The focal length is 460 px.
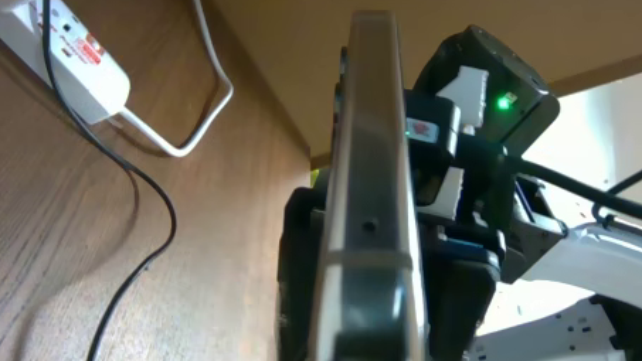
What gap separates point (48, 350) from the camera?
1.023 ft

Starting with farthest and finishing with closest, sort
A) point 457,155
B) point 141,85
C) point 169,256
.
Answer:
point 141,85 → point 169,256 → point 457,155

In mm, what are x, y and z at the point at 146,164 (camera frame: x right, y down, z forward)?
(-166, -15, 465)

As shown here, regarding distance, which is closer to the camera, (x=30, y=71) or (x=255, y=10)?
(x=30, y=71)

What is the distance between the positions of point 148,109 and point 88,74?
10.3cm

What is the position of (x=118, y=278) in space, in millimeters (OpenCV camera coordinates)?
(-158, 77, 383)

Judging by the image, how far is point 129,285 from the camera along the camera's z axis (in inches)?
15.40

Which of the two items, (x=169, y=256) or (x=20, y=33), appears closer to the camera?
(x=20, y=33)

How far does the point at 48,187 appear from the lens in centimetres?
35.5

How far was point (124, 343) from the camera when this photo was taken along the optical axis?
365 millimetres

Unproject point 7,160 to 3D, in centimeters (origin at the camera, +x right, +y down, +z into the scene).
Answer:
(-20.9, -1.4, 33.3)

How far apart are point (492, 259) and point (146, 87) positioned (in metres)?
0.432

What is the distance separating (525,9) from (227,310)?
0.632 metres

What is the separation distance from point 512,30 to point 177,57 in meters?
0.526

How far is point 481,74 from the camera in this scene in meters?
0.176

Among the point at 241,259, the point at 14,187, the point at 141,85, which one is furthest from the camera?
the point at 241,259

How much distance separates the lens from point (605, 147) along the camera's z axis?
3.053 m

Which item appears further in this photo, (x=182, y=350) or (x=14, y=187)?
(x=182, y=350)

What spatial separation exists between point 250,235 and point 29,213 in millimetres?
292

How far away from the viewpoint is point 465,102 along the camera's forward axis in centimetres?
17.1

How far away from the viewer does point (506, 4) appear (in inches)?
27.83

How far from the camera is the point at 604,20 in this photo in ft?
2.315

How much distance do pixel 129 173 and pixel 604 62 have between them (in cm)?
77.2
